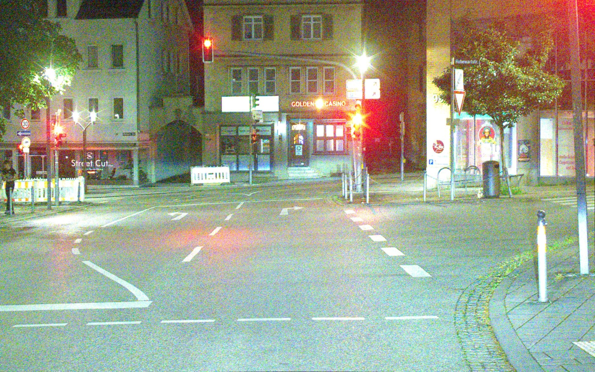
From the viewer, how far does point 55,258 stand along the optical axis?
696 inches

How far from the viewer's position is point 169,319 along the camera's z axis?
10.4m

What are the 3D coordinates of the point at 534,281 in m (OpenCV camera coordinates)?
(2.84, 1.17, 12.61)

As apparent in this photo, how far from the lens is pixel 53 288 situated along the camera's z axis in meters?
13.2

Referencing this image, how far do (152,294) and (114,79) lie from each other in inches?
2018

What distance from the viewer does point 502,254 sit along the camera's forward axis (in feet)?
52.6

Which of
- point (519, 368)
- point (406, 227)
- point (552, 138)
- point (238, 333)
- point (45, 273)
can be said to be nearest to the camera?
point (519, 368)

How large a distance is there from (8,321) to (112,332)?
5.11 ft

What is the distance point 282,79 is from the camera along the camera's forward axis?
63.4 meters

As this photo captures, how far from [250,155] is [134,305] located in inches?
2067

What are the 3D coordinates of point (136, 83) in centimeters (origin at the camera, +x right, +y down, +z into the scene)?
(-929, -572, 6214)

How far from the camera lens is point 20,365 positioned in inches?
318

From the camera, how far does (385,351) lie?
8589mm

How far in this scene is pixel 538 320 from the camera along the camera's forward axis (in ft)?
32.1

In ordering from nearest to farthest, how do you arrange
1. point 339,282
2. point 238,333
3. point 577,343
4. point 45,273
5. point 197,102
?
point 577,343
point 238,333
point 339,282
point 45,273
point 197,102

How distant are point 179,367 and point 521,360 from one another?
2588mm

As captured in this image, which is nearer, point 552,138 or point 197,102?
point 552,138

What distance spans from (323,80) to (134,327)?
56039 millimetres

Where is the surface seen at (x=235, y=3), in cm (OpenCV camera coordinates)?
(-354, -1053, 6313)

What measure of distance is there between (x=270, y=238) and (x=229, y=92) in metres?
43.0

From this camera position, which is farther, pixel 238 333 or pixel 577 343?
pixel 238 333

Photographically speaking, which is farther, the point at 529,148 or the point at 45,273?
the point at 529,148

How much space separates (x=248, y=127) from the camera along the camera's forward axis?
63672mm
